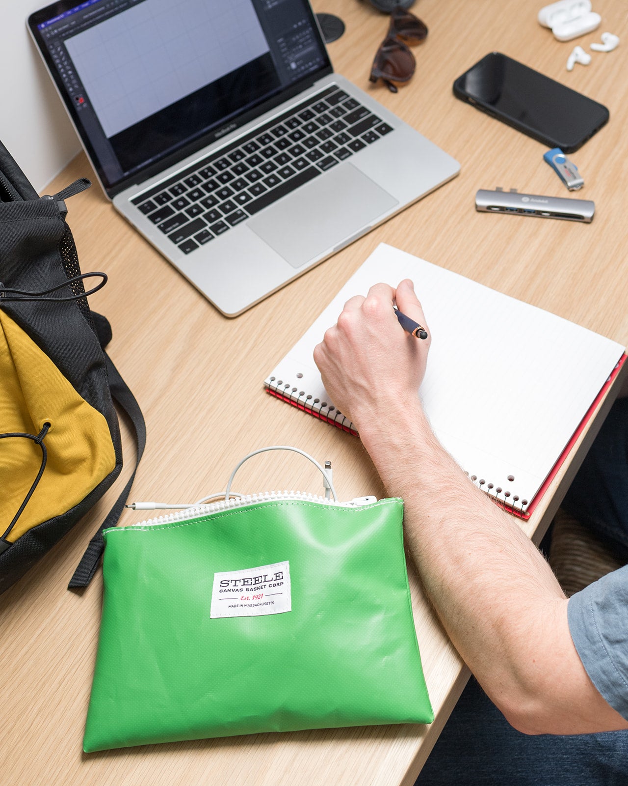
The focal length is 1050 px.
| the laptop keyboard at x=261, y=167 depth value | 1066 millimetres |
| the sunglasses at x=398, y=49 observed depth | 1134 millimetres |
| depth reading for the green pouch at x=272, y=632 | 790 millimetres |
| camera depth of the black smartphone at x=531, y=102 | 1112 millimetres |
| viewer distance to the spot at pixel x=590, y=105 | 1102 millimetres |
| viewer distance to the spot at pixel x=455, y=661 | 812 millimetres |
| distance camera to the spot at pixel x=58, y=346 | 846 millimetres |
